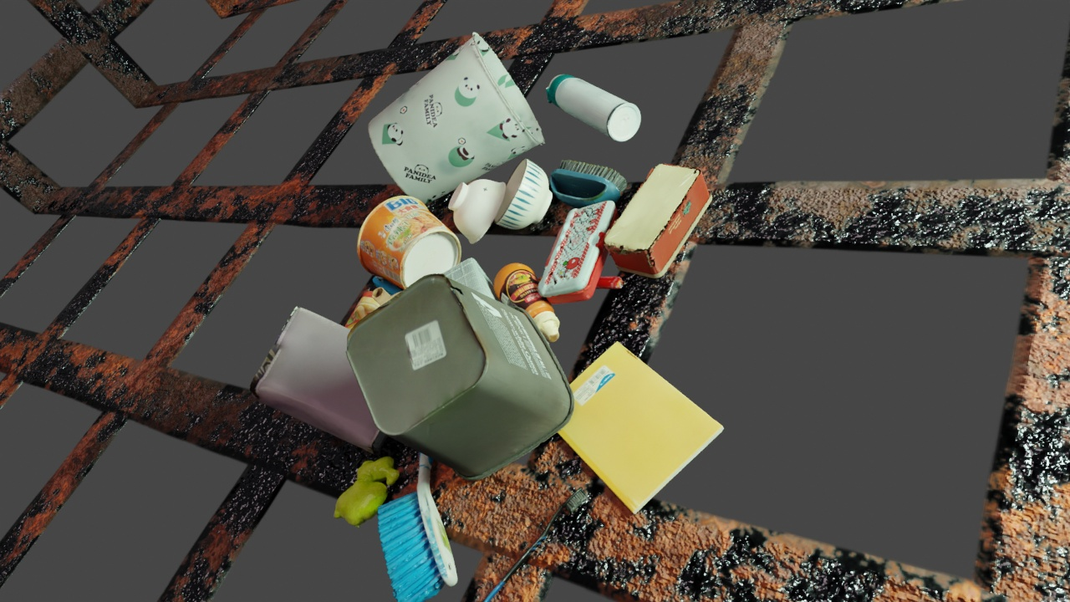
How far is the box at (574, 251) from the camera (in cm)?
113.5
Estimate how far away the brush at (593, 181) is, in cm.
123.7
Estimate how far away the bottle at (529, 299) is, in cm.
112.0
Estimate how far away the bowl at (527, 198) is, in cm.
125.9
